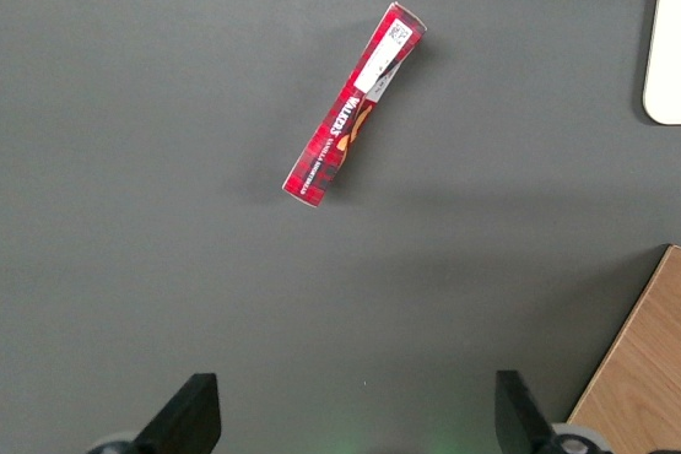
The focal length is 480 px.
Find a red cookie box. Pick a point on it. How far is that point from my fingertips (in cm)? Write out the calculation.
Where the fingertips would meet: at (353, 374), depth ~ 16.3 cm
Red cookie box: at (355, 106), depth ~ 45.5 cm
Ahead = object depth - fingertip depth = 45.5 - 16.3 = 29.2 cm
Right of the fingertips ~ -2.0 cm
Down from the fingertips ~ -16.4 cm
Distance = sqrt(ahead**2 + right**2 + down**2) = sqrt(29.2**2 + (-2.0)**2 + (-16.4)**2) = 33.5 cm
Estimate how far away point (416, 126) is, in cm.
57.1
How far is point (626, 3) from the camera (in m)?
0.533
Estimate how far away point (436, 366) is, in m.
0.671
